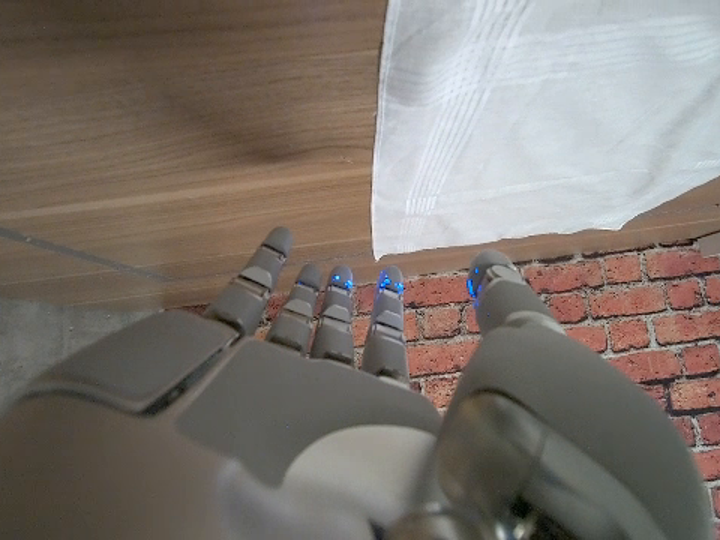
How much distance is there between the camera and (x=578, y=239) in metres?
0.605

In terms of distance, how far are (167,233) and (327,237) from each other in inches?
6.56

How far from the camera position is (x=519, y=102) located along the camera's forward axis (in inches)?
7.93

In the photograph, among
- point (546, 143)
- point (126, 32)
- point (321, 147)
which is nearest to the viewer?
point (126, 32)

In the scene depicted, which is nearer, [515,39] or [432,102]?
[515,39]

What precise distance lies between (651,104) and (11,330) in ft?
2.565

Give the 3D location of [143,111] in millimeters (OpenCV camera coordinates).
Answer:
(-108, -73, 173)

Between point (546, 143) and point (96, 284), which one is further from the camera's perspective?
point (96, 284)

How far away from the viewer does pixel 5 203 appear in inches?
9.49

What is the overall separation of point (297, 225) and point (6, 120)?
0.214 meters

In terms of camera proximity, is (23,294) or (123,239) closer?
(123,239)

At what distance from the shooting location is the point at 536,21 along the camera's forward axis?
149 millimetres

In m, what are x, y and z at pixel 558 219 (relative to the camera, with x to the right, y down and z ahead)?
(0.271, -0.063, 0.451)

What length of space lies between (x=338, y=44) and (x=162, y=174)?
0.495ft

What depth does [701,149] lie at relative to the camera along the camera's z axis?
0.972 feet

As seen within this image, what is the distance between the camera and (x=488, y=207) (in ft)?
1.222

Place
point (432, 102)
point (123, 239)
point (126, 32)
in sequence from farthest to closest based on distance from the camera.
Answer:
point (123, 239), point (432, 102), point (126, 32)

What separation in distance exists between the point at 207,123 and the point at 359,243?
0.278m

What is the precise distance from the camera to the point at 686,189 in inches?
15.75

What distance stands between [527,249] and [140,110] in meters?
0.639

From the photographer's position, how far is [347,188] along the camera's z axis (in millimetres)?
284

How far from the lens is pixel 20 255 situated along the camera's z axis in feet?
1.111

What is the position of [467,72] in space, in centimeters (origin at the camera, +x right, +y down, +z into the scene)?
(5.5, -9.3, 17.3)
